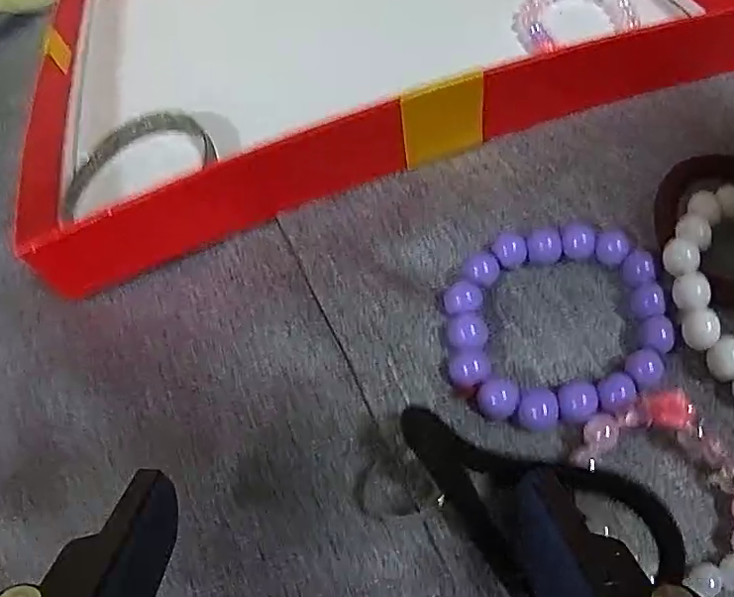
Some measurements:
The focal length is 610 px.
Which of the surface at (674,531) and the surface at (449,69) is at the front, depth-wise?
The surface at (674,531).
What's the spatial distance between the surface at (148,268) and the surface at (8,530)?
9.1 centimeters.
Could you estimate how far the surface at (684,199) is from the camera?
15.8 centimeters.
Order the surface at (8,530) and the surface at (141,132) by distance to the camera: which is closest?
The surface at (8,530).
